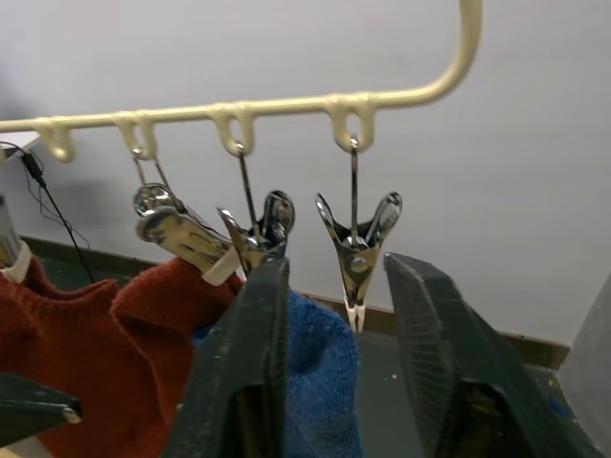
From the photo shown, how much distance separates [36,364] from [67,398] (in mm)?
113

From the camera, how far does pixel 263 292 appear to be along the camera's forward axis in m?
0.078

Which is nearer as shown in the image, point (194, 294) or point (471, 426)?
point (471, 426)

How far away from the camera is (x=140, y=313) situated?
0.156 m

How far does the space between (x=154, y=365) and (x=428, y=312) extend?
145mm

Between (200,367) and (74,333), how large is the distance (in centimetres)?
17.6

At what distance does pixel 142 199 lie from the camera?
13.5 centimetres

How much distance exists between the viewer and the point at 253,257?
0.142 metres

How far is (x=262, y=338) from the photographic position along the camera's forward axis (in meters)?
0.067

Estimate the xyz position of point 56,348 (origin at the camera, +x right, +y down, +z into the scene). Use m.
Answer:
(-0.136, 0.066, 0.197)

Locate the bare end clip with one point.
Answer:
[357, 239]

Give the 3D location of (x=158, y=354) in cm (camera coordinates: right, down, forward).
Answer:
(-6.9, 5.9, 16.9)

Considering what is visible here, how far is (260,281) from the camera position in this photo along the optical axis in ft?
0.268

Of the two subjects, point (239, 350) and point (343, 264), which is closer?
point (239, 350)

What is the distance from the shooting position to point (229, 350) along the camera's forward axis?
6.5cm

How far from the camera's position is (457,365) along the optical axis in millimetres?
62

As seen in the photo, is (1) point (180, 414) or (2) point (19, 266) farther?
(2) point (19, 266)

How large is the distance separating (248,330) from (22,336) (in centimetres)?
19.2
